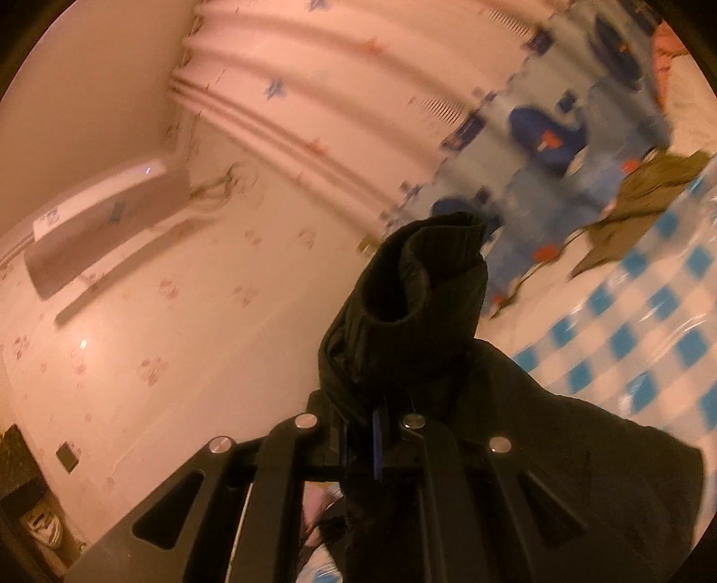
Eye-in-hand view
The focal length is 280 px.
| pixel column 183, row 423/pixel column 180, row 188 farther from lens | pixel column 180, row 188 |
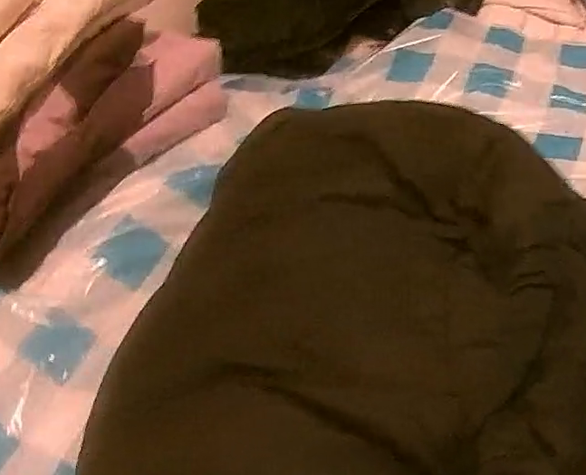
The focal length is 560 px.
| pixel column 99, row 194/pixel column 200, row 22 farther from lens | pixel column 200, row 22 |
